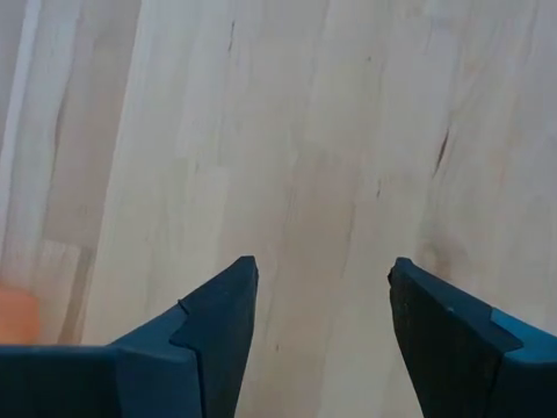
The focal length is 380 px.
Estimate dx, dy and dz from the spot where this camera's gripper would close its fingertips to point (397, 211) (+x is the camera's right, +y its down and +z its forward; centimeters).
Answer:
(7.2, -1.8, 15.6)

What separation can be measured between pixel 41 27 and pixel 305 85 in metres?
0.215

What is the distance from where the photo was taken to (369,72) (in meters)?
0.268

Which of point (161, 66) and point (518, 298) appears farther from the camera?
point (161, 66)

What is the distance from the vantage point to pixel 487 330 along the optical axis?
6.3 centimetres

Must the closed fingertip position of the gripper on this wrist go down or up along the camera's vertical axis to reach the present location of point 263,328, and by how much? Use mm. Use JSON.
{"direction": "down", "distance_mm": 67}

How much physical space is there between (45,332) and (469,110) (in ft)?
1.184

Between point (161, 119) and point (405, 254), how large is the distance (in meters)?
0.206

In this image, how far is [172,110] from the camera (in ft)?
0.937

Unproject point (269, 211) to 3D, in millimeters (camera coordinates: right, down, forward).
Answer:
(-6, 2, 276)

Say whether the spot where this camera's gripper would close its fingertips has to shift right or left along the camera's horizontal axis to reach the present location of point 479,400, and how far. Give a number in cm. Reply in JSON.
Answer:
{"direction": "right", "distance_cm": 2.2}

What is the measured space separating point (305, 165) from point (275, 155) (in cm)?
2.3

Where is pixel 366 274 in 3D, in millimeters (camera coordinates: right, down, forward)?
(63, 47, 267)

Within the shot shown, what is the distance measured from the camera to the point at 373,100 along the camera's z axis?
26.7cm

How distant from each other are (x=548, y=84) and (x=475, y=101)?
0.163ft

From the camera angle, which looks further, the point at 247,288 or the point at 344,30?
the point at 344,30

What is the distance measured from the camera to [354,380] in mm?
268

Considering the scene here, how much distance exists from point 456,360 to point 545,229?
23.9 cm

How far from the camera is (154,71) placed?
0.287 metres

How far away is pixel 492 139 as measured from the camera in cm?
25.7

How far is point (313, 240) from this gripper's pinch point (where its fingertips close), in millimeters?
164

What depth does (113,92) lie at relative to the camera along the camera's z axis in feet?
0.956

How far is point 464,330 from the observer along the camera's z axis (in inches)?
2.56

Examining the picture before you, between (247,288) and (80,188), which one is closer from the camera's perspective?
(247,288)

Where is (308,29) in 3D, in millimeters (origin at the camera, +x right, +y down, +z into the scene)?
(21, -130, 273)
